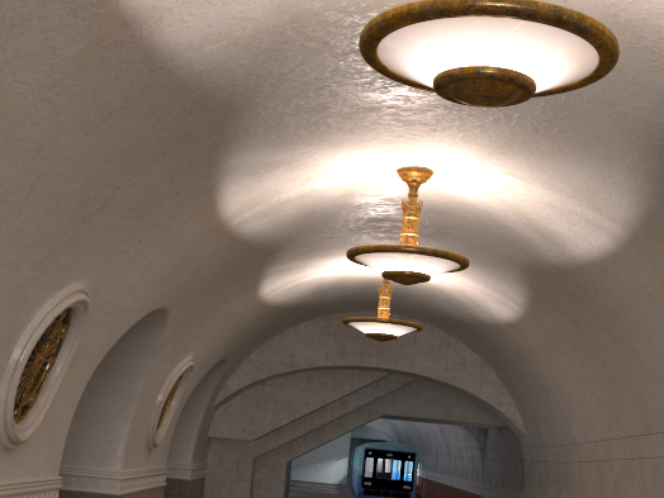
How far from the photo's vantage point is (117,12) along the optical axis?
497 cm

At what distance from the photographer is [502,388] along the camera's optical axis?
1854 centimetres

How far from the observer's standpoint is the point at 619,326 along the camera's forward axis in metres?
10.8

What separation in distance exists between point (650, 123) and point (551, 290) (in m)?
5.15

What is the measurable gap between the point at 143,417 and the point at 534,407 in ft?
22.3

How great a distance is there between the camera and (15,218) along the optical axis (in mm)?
6017

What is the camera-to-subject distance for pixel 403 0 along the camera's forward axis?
5.88 m

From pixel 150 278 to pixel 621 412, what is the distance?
566 cm

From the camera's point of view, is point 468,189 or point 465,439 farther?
point 465,439

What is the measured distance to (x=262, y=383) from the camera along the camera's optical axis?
19448 mm

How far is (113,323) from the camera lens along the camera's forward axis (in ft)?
30.5

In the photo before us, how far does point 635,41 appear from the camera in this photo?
588 cm

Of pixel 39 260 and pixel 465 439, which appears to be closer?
pixel 39 260

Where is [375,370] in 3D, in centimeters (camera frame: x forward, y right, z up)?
(1937, 76, -211)

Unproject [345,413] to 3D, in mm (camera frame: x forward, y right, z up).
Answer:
(20093, 239, -2966)

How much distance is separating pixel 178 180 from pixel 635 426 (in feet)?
20.8

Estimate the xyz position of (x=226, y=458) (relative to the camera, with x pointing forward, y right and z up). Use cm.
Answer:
(1995, -190, -375)

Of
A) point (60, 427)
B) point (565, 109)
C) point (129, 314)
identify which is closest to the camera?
point (565, 109)

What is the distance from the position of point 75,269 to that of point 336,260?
628cm

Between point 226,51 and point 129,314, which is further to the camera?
point 129,314

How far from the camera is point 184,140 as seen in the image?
702 centimetres

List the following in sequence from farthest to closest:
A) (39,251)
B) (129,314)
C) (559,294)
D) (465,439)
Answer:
1. (465,439)
2. (559,294)
3. (129,314)
4. (39,251)

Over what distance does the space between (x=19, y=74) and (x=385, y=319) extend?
900 cm
